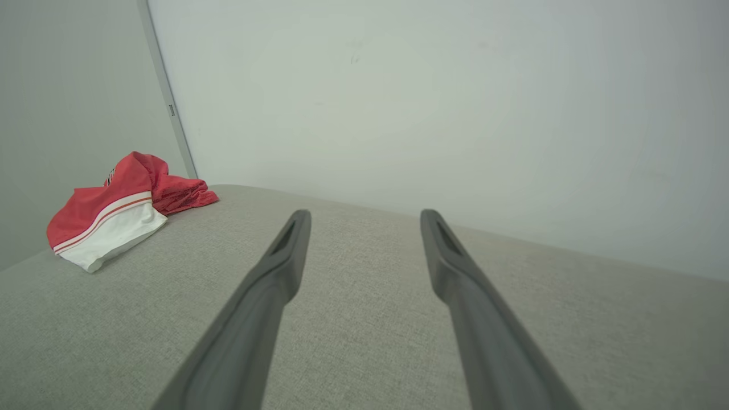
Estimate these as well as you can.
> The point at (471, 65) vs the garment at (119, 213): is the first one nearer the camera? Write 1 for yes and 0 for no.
0
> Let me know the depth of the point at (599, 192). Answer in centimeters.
48.4 cm
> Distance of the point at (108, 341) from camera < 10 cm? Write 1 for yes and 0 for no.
0
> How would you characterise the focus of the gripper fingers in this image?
The gripper fingers appear somewhat blurred.
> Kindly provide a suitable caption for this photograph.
A robotic gripper facing a crumpled red and white cloth on a grey surface.
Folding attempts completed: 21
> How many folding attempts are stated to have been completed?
21 attempts
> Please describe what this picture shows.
A crumpled red and white piece of fabric lies on a grey surface beside pale walls, with two grey gripper fingers extending into view from the bottom edge.
